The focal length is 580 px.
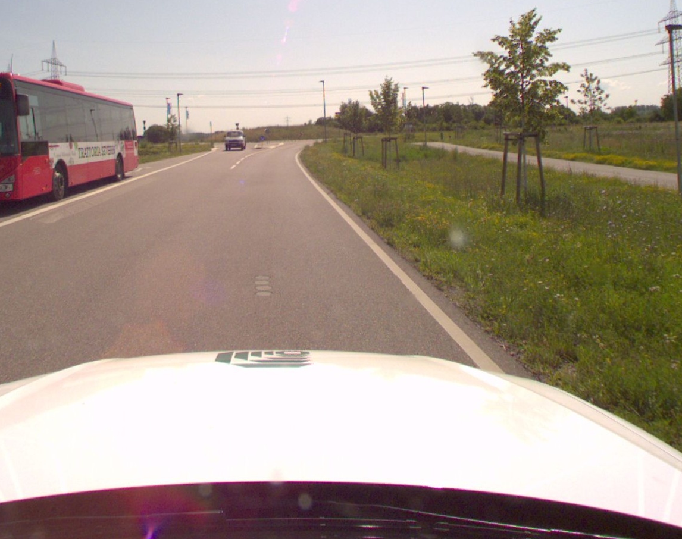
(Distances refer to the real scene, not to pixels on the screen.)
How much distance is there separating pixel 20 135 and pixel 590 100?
111 ft

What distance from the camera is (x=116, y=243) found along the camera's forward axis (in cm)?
789

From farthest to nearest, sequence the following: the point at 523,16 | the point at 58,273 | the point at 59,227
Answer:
1. the point at 523,16
2. the point at 59,227
3. the point at 58,273

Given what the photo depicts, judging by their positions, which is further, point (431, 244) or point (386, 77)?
point (386, 77)

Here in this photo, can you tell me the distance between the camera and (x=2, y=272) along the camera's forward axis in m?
6.25

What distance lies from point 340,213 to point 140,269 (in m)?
5.12

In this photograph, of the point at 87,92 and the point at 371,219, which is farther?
the point at 87,92

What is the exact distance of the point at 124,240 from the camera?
815cm

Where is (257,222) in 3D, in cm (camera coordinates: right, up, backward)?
(-146, 77, -984)

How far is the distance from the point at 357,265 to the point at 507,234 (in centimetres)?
219

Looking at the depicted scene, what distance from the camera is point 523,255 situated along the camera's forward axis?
6.87 m

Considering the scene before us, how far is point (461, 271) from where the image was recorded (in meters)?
6.59

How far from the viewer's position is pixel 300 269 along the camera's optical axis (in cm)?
659

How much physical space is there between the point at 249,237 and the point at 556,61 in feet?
27.4

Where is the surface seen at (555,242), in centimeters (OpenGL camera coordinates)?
(235, 34, -701)

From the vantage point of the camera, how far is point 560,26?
12.4 meters

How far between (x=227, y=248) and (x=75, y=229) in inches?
129

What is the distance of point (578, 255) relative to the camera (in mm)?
6532

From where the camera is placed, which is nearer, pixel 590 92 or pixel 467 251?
pixel 467 251

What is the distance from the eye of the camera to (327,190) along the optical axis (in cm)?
1554

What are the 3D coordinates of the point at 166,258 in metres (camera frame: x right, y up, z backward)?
(-2.16, 0.11, -7.01)

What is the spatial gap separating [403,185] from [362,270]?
6.95m

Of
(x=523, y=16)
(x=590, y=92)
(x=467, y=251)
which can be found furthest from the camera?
(x=590, y=92)
